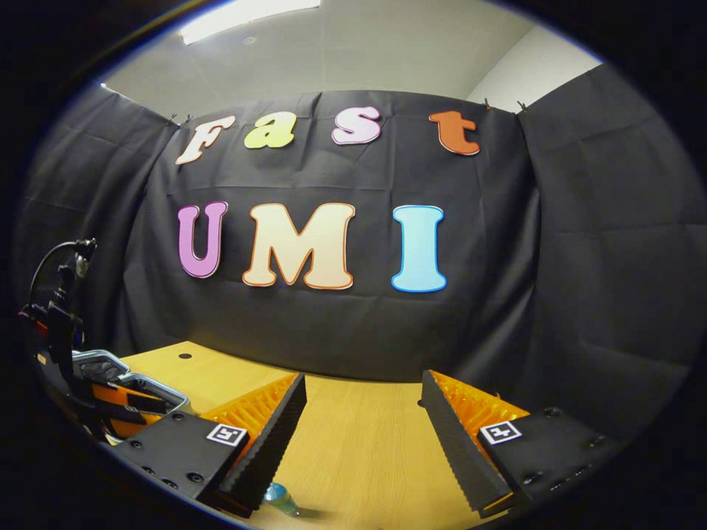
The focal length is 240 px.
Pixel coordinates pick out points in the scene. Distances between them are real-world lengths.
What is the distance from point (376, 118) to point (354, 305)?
84.3 centimetres

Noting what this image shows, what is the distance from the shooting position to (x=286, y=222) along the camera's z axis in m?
0.766

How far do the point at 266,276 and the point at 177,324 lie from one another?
0.546m

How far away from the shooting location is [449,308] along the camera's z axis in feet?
2.294

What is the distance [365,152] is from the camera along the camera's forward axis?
79.6cm

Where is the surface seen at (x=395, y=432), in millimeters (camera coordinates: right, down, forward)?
(98, 467, 437)

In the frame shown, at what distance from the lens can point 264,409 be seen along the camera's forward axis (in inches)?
3.86

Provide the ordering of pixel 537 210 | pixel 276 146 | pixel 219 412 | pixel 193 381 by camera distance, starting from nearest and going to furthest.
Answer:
pixel 219 412, pixel 193 381, pixel 537 210, pixel 276 146

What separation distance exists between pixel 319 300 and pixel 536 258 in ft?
2.585

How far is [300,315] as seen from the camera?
74.1 cm

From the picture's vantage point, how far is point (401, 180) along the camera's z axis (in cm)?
76.8

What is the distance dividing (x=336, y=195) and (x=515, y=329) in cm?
84.7

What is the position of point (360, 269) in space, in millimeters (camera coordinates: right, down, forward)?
(22, 17, 741)

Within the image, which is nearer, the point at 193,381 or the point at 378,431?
the point at 378,431

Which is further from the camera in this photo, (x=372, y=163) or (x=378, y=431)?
(x=372, y=163)

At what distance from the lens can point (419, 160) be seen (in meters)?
0.765

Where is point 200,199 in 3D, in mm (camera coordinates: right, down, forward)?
(-630, -305, 790)

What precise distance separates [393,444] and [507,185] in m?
0.993

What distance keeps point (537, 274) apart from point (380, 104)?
40.23 inches

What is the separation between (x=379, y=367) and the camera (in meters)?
0.722

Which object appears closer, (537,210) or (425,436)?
(425,436)

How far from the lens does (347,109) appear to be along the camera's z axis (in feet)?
2.694

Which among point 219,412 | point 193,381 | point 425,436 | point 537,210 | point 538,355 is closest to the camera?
point 219,412
